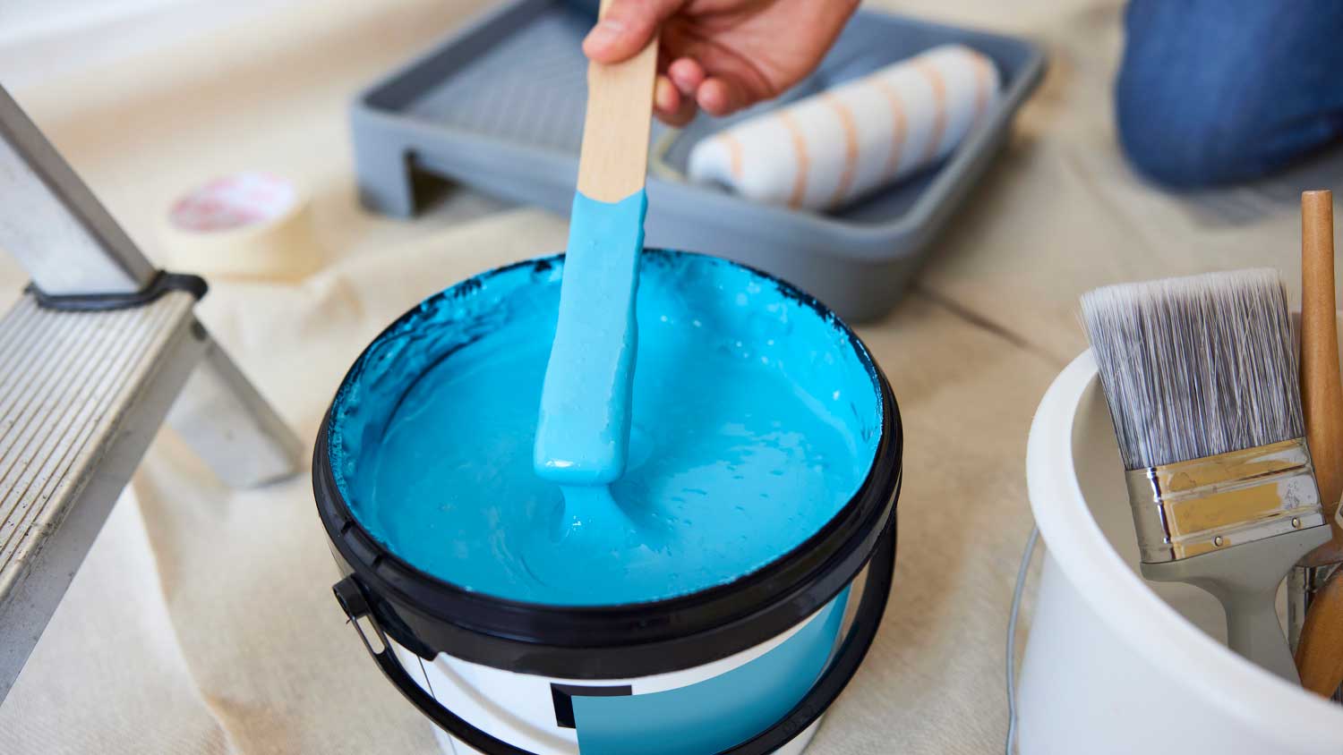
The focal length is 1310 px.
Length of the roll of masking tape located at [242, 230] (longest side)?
About 98 millimeters
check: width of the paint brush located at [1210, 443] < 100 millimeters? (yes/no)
Yes
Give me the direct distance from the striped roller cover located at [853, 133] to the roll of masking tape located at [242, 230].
About 388 millimeters
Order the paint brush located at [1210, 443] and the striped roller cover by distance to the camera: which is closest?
The paint brush
